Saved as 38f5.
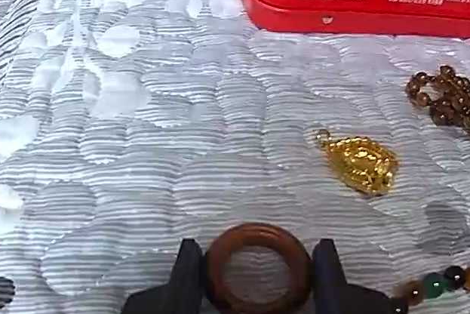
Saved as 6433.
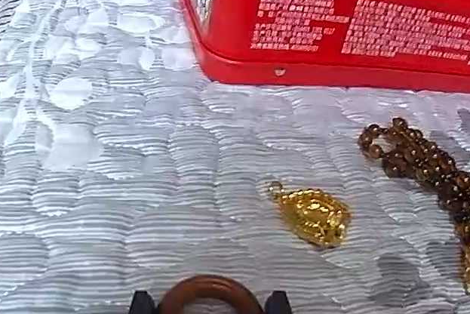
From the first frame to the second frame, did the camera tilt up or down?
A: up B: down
A: up
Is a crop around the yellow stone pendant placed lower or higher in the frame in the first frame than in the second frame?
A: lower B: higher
B: higher
